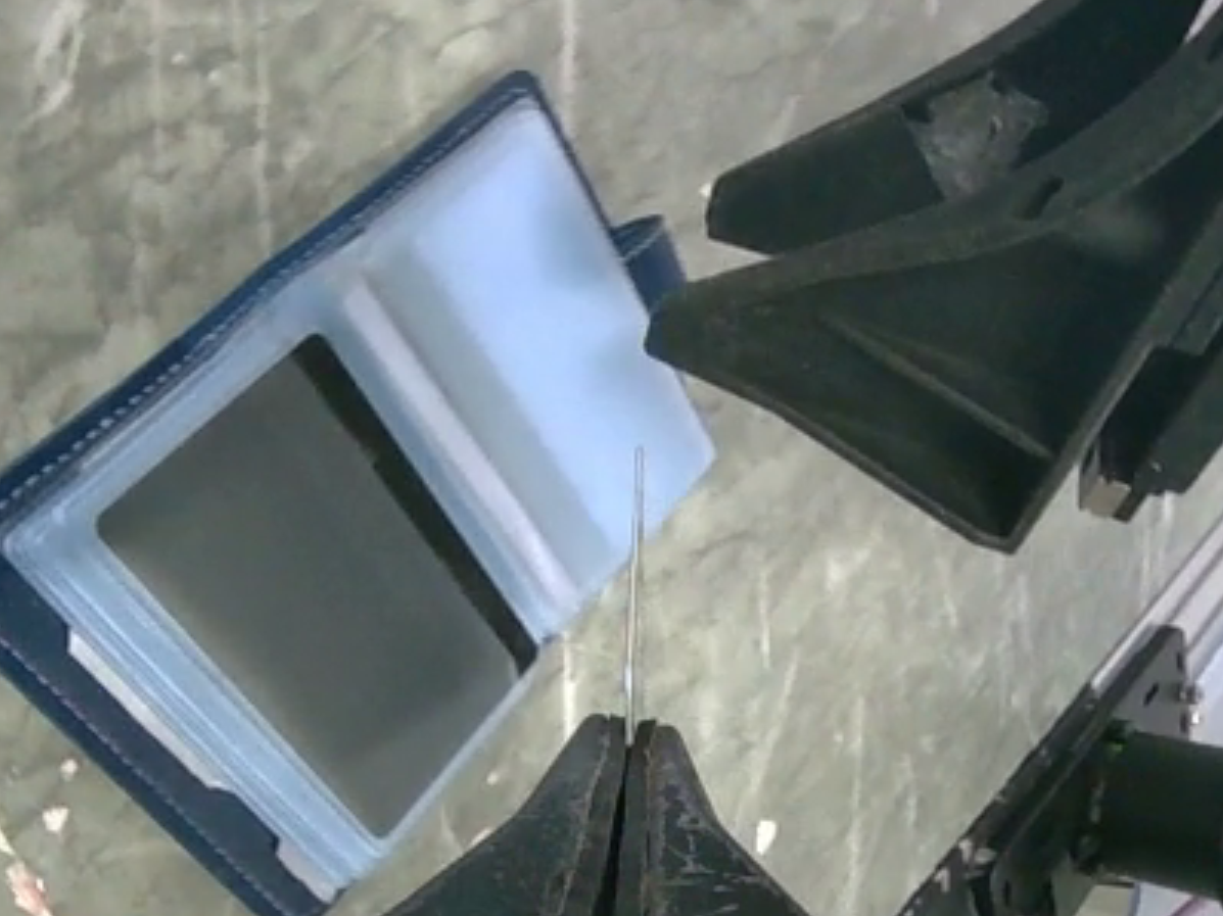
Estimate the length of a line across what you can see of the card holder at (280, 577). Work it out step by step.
Actual size ≈ 9.5 cm
Edges: (210, 317), (529, 664)
Size in the image = √((529 − 210)² + (664 − 317)²) = 471 px
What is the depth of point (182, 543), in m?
0.20
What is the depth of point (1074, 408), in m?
0.20
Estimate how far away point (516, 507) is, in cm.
25.6
